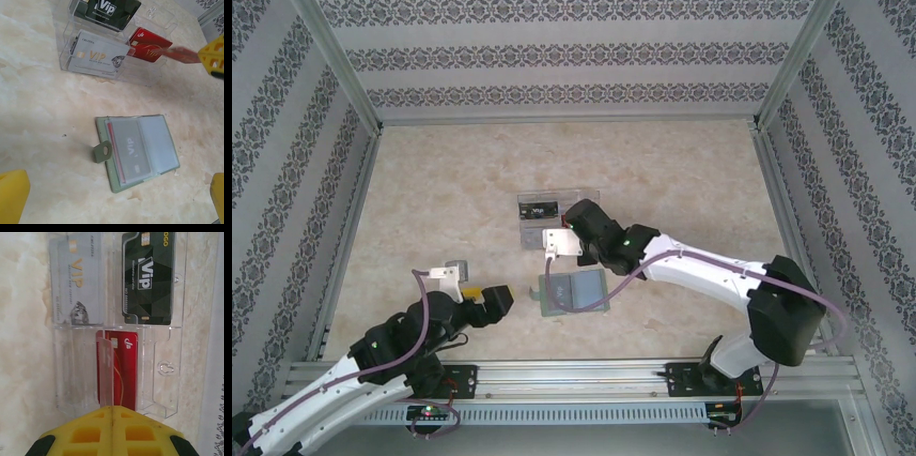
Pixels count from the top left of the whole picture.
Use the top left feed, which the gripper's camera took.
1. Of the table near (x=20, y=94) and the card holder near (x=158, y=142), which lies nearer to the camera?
the table
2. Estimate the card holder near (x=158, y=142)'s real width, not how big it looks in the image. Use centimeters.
10.2cm
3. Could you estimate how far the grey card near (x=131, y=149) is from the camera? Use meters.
0.275m
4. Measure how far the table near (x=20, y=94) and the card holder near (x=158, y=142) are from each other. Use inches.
8.9in
